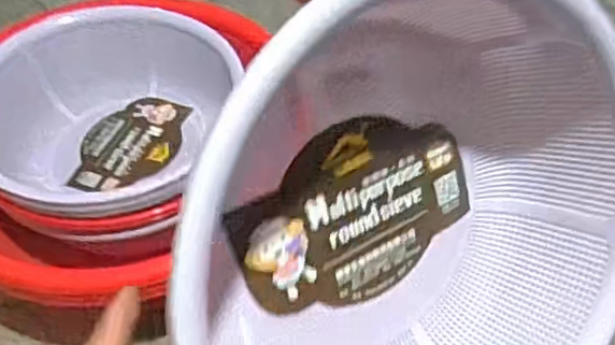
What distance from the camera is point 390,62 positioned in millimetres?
482

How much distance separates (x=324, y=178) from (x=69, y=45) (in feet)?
2.204

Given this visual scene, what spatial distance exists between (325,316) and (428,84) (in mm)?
184

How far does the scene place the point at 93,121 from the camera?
3.526 feet

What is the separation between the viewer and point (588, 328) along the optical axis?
49.7 cm

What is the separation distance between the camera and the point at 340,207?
489mm

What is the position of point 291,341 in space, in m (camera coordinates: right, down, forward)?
(-0.010, 0.120, 0.490)

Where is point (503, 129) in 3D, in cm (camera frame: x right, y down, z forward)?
(15.1, -3.3, 52.5)

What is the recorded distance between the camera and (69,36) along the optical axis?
1.033 m

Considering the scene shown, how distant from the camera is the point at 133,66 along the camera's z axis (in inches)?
42.66

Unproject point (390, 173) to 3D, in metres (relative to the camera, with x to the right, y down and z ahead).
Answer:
(0.062, 0.001, 0.505)

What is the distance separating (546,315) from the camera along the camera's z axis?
1.687 feet

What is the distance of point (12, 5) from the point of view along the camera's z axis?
1.413m

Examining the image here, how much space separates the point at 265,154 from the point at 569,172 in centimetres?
23.2

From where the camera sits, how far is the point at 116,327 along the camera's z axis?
354 millimetres
